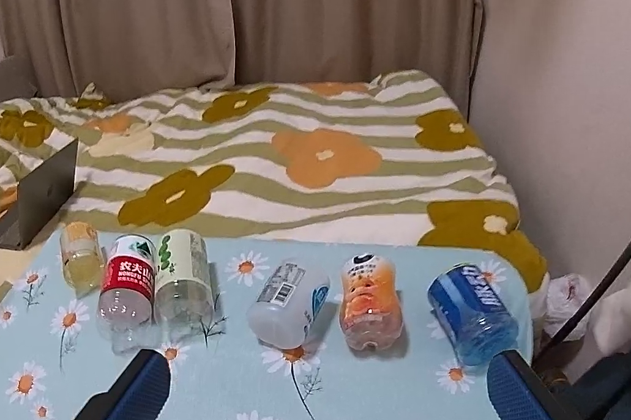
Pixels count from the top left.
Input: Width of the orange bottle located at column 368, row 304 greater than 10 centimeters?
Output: No.
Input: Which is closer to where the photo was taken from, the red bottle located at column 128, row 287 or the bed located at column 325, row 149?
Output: The red bottle.
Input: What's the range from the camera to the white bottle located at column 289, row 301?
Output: 34.1 centimeters.
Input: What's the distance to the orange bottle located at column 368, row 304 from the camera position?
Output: 33.8 centimeters.
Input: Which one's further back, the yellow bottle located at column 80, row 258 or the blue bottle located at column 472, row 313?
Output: The yellow bottle.
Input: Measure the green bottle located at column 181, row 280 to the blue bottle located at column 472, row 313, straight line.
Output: 28.4 centimeters.
